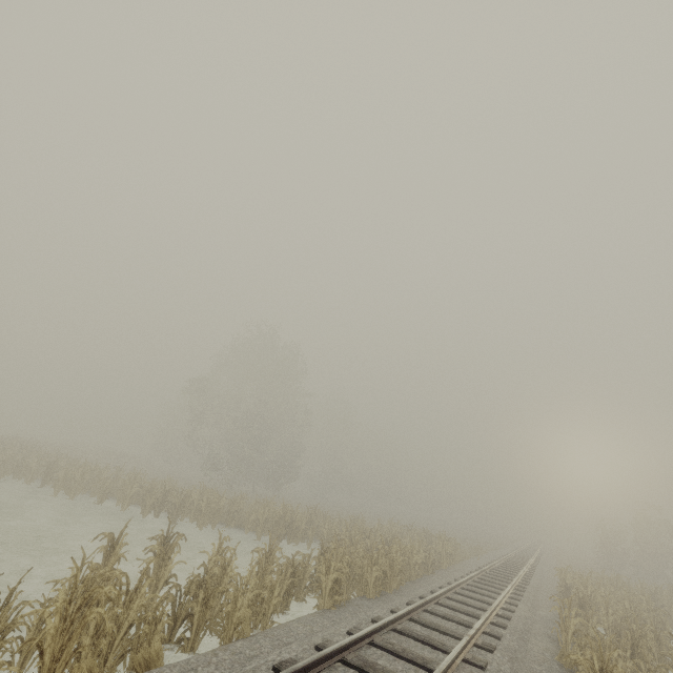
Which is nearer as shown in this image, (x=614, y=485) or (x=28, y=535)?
(x=28, y=535)

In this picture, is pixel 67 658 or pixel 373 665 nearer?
pixel 67 658

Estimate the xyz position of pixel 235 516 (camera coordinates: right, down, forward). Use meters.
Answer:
(-5.89, 10.48, 19.55)

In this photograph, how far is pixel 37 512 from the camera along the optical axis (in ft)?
48.9

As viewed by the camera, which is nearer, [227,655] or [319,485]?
[227,655]

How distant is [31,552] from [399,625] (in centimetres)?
1127

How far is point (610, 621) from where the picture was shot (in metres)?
11.9

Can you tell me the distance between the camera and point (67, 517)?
15.1 metres

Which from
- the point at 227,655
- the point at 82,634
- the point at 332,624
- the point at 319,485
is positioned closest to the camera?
the point at 82,634

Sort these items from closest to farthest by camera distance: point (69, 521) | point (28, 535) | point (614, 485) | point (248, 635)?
point (248, 635)
point (28, 535)
point (69, 521)
point (614, 485)

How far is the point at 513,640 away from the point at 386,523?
1228 inches

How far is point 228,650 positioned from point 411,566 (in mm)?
10465

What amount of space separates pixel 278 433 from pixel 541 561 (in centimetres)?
2792

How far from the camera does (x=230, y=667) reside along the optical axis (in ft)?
17.6

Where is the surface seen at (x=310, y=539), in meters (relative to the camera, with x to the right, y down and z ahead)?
(-1.40, 11.06, 18.30)

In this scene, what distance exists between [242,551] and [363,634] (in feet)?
35.6

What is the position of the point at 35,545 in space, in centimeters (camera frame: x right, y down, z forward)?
(-997, 691, 1113)

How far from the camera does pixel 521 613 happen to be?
11.5m
